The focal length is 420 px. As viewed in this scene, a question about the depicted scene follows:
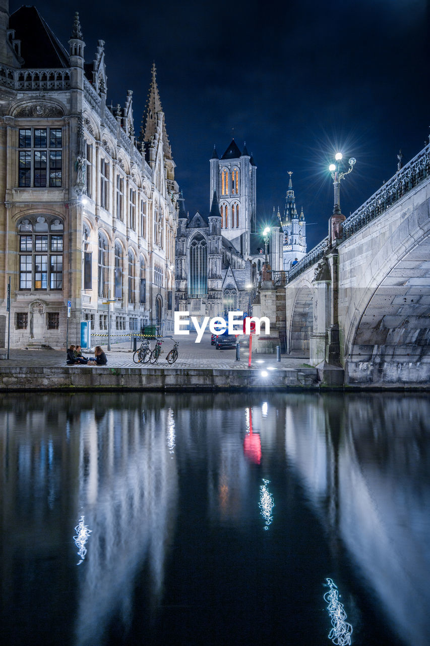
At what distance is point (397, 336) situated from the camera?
15.2 meters

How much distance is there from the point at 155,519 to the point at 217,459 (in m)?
2.83

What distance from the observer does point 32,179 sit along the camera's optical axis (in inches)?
988

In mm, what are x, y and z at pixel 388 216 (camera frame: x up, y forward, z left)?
(2904, 11469, -4737)

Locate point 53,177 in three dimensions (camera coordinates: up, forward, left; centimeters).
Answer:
(877, 2539, 973)

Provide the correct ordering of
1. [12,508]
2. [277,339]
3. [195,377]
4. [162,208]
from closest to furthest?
[12,508] < [195,377] < [277,339] < [162,208]

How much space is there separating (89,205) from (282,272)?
1318cm

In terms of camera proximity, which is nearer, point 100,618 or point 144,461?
point 100,618

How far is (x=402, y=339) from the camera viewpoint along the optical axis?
50.1 feet

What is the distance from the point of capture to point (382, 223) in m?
11.9

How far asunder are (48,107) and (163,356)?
16.4 m

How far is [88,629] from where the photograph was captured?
346 cm

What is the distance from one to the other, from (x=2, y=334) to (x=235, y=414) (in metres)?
17.9

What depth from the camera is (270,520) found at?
5492 millimetres

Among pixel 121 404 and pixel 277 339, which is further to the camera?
pixel 277 339

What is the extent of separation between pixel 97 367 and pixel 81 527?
10.9 metres

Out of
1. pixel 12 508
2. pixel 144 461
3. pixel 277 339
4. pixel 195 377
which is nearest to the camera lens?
pixel 12 508

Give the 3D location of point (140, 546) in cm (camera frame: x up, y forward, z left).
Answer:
(-252, 474, 83)

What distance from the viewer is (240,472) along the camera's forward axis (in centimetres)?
741

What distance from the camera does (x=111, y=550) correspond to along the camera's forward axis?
4641mm

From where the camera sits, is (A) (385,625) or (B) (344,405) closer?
(A) (385,625)

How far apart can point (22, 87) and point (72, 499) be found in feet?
87.0

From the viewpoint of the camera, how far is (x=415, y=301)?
13555mm
